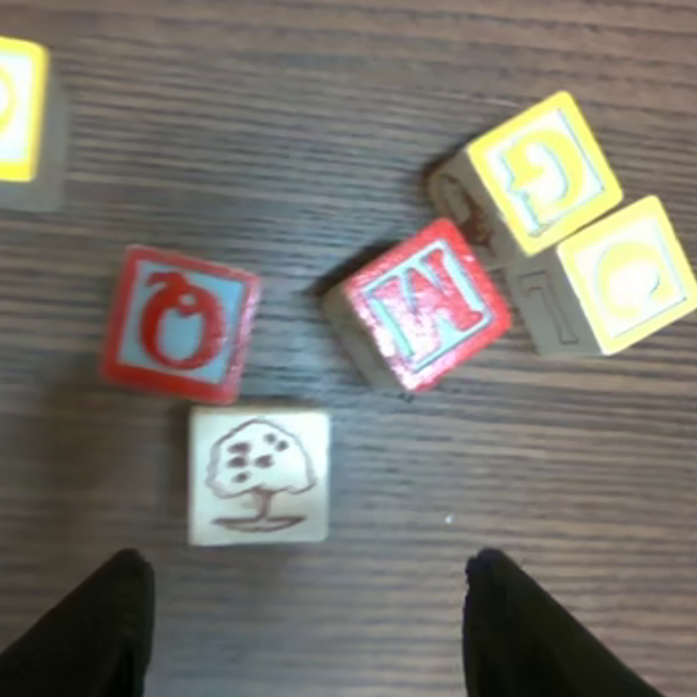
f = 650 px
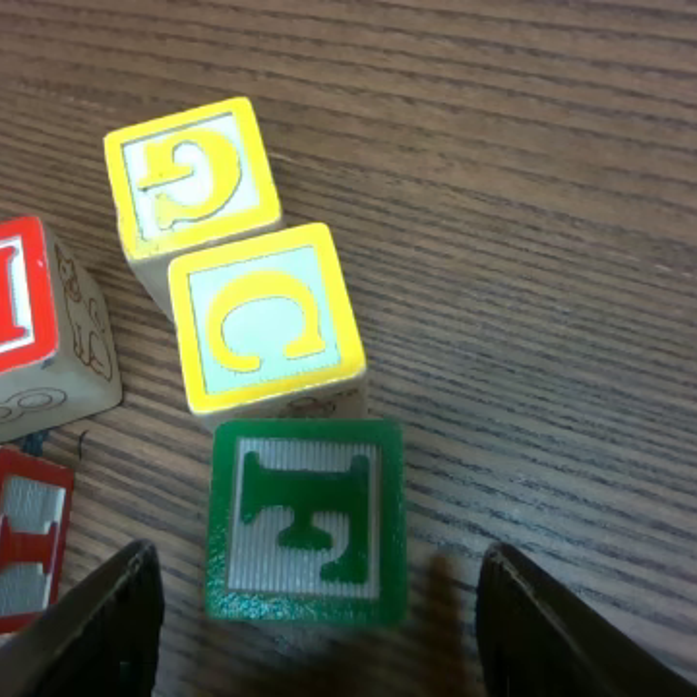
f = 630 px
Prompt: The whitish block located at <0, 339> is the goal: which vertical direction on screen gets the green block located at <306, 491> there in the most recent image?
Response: Up.

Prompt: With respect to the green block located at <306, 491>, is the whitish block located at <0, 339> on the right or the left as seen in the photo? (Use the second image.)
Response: Left.

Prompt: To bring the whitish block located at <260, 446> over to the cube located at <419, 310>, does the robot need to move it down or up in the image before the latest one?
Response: Up.

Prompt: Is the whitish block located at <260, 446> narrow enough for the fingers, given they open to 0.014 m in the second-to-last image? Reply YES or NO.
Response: NO.

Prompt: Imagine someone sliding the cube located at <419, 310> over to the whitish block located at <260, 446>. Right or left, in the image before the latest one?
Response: Left.

